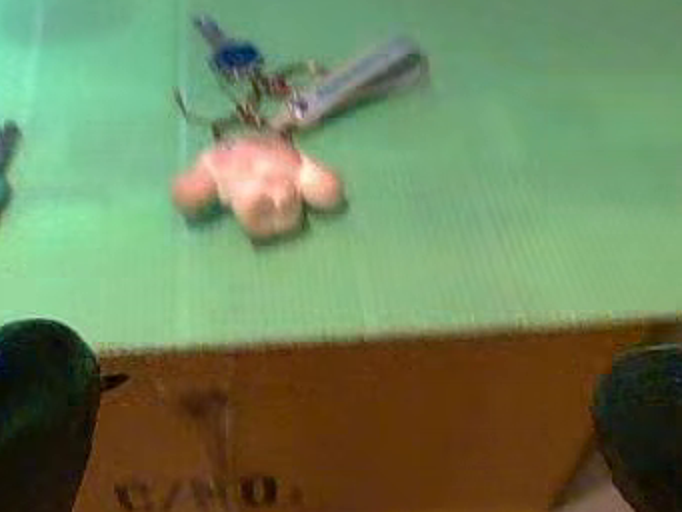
> For my depth test, please say which of point column 615, row 227 and point column 575, row 467 is the farther object.
(a) point column 575, row 467 (b) point column 615, row 227
(a) point column 575, row 467
> What's the distance to the cardboard box at pixel column 313, row 471 from the camera position?
(a) 1037 millimetres (b) 733 millimetres (c) 518 millimetres
(c) 518 millimetres
> Tell me how far it is between point column 449, row 241 and the cardboard box at pixel column 313, row 471.
(a) 494 millimetres (b) 846 millimetres (c) 289 millimetres
(c) 289 millimetres
